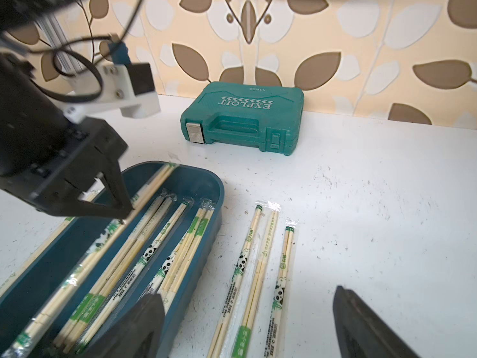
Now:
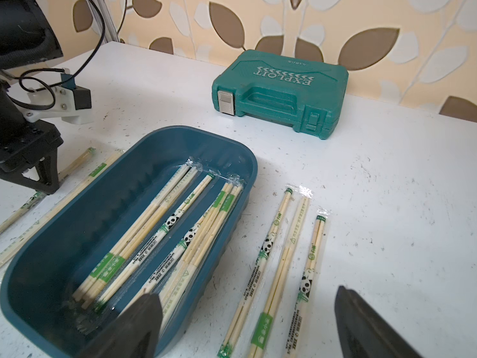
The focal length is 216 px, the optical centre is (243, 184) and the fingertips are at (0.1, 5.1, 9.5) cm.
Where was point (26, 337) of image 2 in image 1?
out of view
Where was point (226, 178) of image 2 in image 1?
[199, 204]
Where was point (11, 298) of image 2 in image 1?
out of view
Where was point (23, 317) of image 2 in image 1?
out of view
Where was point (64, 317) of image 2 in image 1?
out of view
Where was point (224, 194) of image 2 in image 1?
[198, 220]
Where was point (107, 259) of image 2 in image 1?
[86, 300]
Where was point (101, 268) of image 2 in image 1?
[81, 310]
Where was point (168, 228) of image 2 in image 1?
[146, 260]
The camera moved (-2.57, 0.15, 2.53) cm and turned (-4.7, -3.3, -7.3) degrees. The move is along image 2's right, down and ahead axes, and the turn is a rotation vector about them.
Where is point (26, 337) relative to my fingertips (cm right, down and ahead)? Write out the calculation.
Match in image 1: out of view, so can't triangulate
Depth ~ 15.7 cm
Right of the camera ~ -15.8 cm
Down from the camera ~ 10.4 cm
From the fingertips = (right, down, depth) - fingertips = (-15.8, 10.4, 15.7) - (0.1, 5.1, 9.5) = (-15.9, 5.3, 6.2) cm
Between the fingers? no
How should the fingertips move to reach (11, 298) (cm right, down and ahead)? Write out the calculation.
Match in image 1: out of view, so can't triangulate
Depth ~ 17.5 cm
Right of the camera ~ -18.9 cm
Down from the camera ~ 8.6 cm
From the fingertips = (right, down, depth) - fingertips = (-18.9, 8.6, 17.5) - (0.1, 5.1, 9.5) = (-19.0, 3.5, 8.0) cm
Between the fingers? no
